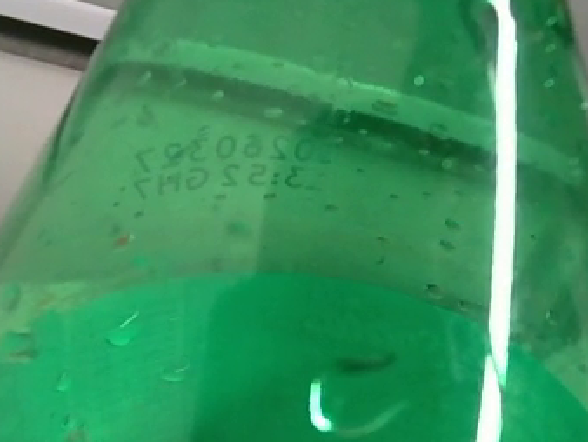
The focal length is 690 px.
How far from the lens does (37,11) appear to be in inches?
22.86

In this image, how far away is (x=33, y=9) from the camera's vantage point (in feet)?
1.902

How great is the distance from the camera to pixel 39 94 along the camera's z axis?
638 millimetres

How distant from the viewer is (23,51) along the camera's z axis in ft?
2.019

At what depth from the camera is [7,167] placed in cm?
67.4

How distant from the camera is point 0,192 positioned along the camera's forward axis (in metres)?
0.688

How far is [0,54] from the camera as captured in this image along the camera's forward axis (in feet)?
2.019
